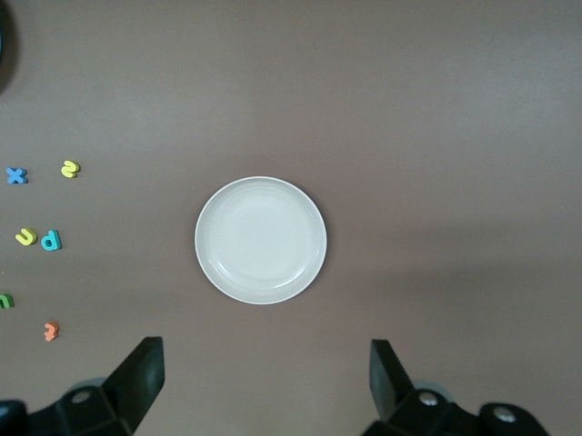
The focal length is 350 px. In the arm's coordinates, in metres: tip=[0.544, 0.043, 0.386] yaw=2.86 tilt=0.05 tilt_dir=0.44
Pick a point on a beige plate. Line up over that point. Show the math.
Beige plate: pixel (261, 240)
Going straight down, the gripper lands at: (292, 222)
Offset right in the picture ~ -0.048 m
Offset up in the picture ~ -0.028 m
Picture right, in the arm's axes = (cos(yaw), sin(yaw)) = (cos(2.86), sin(2.86)) = (-0.961, 0.278)
Picture up, in the arm's axes = (-sin(yaw), cos(yaw)) = (-0.278, -0.961)
Move = offset right * picture right + offset up * picture up = -0.048 * (-0.961, 0.278) + (-0.028) * (-0.278, -0.961) = (0.054, 0.014) m
New position = tip + move = (0.544, 0.043) + (0.054, 0.014) = (0.598, 0.057) m
Length of the move = sqrt(0.054**2 + 0.014**2) = 0.056 m
Lined up before moving (within 0.02 m)? 0.056 >= 0.02, so no
